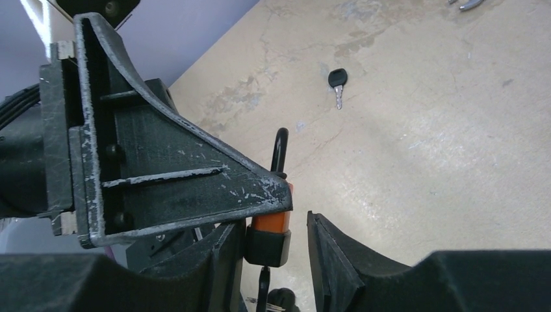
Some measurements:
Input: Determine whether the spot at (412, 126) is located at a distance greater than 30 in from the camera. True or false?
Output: false
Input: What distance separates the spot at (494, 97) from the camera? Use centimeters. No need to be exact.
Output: about 28 cm
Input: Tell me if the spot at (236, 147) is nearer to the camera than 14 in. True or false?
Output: false
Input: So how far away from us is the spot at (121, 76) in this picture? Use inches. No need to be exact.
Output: about 5 in
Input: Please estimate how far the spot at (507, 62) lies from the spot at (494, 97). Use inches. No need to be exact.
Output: about 2 in
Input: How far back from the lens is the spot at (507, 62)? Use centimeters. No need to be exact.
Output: about 29 cm
